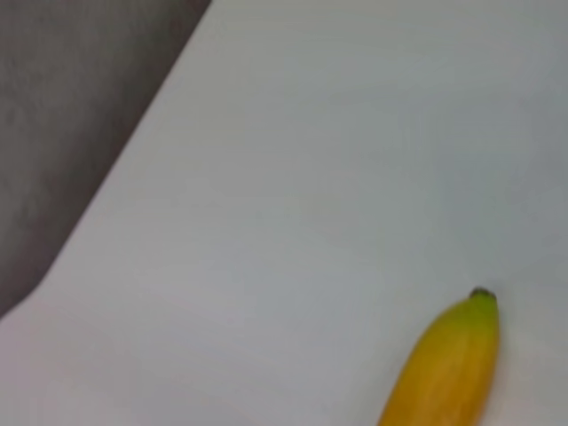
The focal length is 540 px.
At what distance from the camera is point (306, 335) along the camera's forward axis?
0.853 feet

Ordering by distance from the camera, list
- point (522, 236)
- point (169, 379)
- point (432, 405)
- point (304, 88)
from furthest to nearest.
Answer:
point (304, 88) → point (169, 379) → point (522, 236) → point (432, 405)

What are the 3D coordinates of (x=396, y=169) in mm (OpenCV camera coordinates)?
(61, -24, 280)

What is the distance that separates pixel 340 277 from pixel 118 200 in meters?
0.164

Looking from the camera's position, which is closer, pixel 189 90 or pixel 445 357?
pixel 445 357

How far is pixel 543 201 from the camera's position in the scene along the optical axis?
0.792 ft

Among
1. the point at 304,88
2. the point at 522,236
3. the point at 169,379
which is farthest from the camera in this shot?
the point at 304,88

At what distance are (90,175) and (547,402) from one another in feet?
1.014

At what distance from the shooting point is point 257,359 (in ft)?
0.868

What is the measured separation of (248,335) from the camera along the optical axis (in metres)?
0.273

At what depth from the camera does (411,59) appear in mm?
307

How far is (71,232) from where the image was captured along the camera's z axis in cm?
38.4

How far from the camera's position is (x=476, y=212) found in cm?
25.2

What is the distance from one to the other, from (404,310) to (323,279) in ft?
0.142

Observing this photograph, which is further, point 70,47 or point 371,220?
point 70,47

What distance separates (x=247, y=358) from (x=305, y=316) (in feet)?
0.118

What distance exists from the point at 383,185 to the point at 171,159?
0.142 m

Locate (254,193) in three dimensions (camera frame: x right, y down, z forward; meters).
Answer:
(-0.014, -0.013, 0.310)

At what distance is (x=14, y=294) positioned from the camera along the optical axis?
1.190 feet

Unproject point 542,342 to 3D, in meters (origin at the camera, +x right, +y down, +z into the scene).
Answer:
(0.105, 0.050, 0.217)

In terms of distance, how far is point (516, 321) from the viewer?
0.224 meters

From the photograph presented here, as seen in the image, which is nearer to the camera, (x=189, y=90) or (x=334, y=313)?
(x=334, y=313)

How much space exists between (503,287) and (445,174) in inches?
2.48
